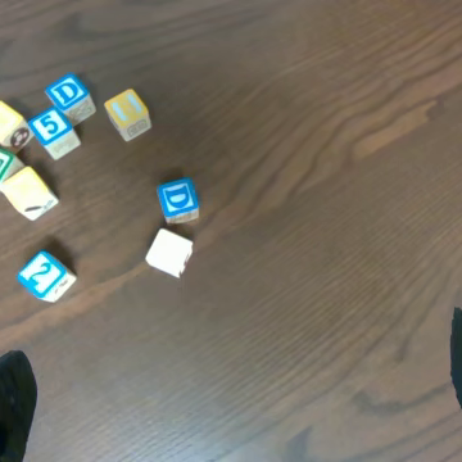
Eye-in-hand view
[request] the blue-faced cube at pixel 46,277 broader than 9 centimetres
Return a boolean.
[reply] false
